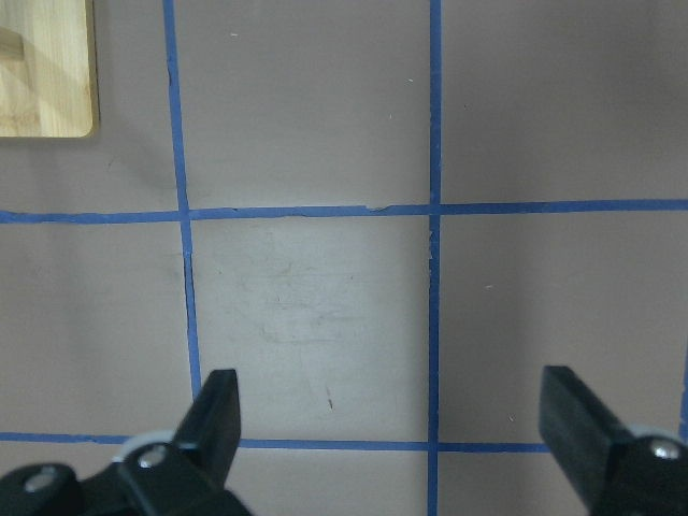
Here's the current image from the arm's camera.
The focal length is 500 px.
[INFO] depth reading for the spot at pixel (413, 330): 0.486 m
[INFO] depth reading for the spot at pixel (330, 89): 0.456 m
[INFO] depth reading for the spot at pixel (206, 428): 0.114 m
[INFO] depth reading for the spot at pixel (571, 110): 0.443 m
[INFO] depth reading for the spot at pixel (73, 88): 0.467 m
[INFO] depth reading for the spot at pixel (274, 304): 0.492 m
[INFO] the spot at pixel (190, 295) distance to camera: 0.497 m
[INFO] spatial distance the spot at pixel (73, 88) to the spot at pixel (274, 304): 0.275 m
